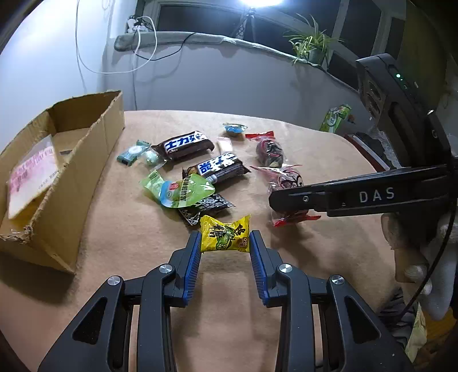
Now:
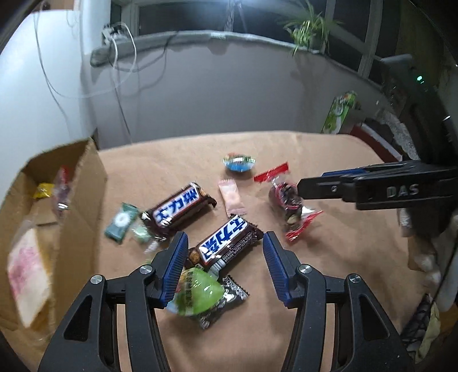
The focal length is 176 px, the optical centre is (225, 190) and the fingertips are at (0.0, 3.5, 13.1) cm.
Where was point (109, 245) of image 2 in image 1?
[119, 166]
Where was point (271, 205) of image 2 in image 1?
[258, 156]
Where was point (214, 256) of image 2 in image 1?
[208, 171]
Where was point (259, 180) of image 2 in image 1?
[249, 137]
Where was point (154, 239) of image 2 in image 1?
[161, 161]
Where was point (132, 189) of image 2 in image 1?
[146, 134]
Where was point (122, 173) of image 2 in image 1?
[137, 125]
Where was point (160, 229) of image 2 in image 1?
[167, 155]
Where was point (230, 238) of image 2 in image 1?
[222, 163]
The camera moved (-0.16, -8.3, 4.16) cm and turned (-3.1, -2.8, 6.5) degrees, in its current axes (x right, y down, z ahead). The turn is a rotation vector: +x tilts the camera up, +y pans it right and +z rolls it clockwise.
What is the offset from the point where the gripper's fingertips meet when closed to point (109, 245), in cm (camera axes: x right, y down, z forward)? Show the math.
Same point in image 1: (119, 166)
Lens distortion: too large to triangulate
Depth by eye ≈ 14.9 cm
Right of the camera ≈ -12.1 cm
Down from the camera ≈ 5.7 cm
Offset = (right, down, depth) − fingertips = (-12.1, 5.7, 14.9) − (0.0, 3.5, 13.1) = (-12.1, 2.2, 1.8) cm
Between the fingers? no
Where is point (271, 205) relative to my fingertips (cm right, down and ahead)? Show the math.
Same point in image 1: (258, 156)
Lens distortion: small
With the camera's turn undone = (258, 156) rotated by (3.1, 2.8, -6.5) degrees = (263, 142)
Disparity in y = 142 − 205 = -63 px
Pixels from centre = 142 − 190 = -48 px
Depth = (focal length × move down − pixels from centre × move ahead) / disparity = (176 × (-8.3) − (-48) × 4.16) / (-63) = (-1460.8 − (-199.68)) / (-63) = -1261.12 / (-63) = 20.0 cm
Right of the camera ≈ 5.4 cm
Down from the camera ≈ 1.7 cm
Offset = (right, down, depth) − fingertips = (5.4, 1.7, 20.0) − (0.0, 3.5, 13.1) = (5.4, -1.8, 6.9) cm
Between the fingers? no
